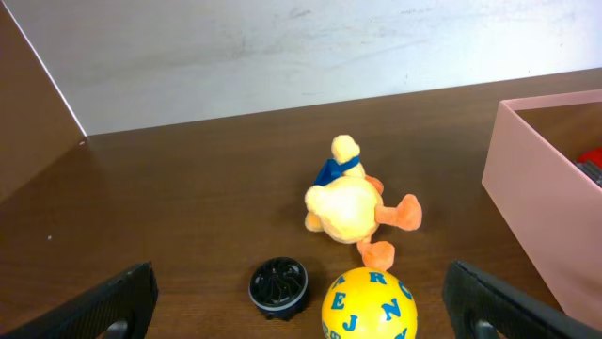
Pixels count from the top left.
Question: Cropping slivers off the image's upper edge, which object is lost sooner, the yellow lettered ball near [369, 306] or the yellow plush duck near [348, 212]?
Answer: the yellow plush duck

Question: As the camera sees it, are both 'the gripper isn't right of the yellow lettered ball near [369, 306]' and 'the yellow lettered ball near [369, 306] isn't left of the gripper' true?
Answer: yes

